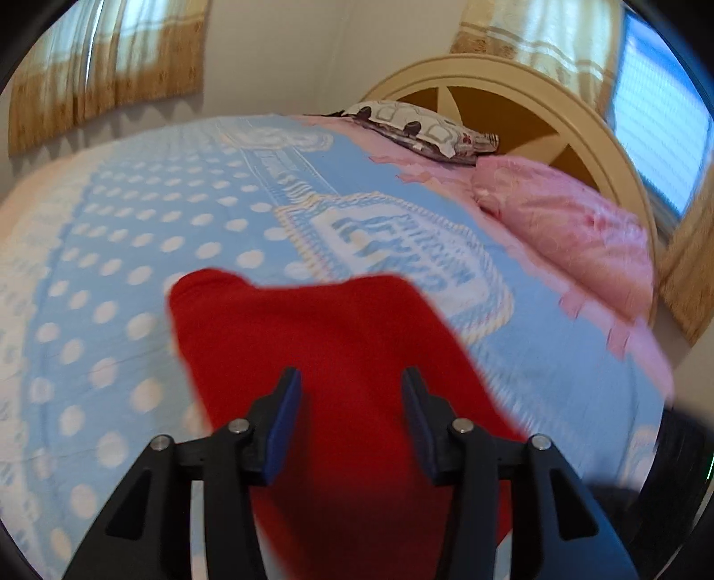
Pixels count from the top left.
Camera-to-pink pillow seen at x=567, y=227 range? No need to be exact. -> 44 cm.
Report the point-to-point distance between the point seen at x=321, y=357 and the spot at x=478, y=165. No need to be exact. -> 61 cm.
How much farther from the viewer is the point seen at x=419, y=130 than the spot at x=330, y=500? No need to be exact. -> 69 cm.
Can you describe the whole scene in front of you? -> A red cloth is in front of my two dark gripper fingers, above a bed with a light blue cover patterned with white dots. Two pillows lie by a curved headboard at the far right, and there are patterned curtains in the background.
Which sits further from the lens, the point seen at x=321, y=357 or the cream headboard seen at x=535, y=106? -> The cream headboard.
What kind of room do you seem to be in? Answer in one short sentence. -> It looks like a bedroom.
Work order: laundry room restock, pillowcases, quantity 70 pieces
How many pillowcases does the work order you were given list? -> 70 pieces
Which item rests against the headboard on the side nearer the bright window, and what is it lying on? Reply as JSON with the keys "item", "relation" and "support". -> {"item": "pink pillow", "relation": "on", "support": "bed"}
